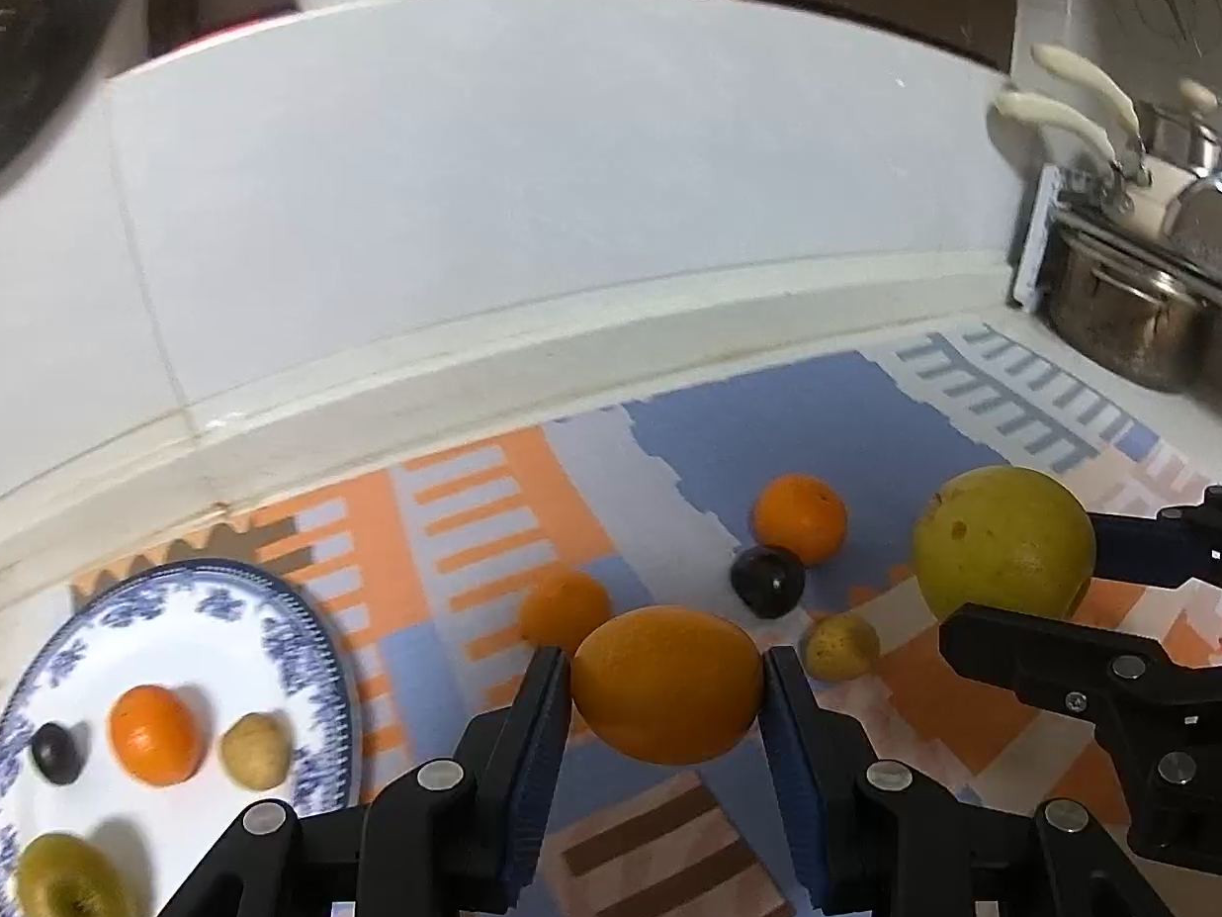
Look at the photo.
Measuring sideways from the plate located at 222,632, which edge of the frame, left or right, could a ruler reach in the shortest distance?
left
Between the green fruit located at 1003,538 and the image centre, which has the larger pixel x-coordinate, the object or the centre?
the object
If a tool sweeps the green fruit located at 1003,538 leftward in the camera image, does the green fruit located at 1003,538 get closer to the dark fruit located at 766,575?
yes
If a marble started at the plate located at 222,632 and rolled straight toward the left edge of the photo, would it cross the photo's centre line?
no
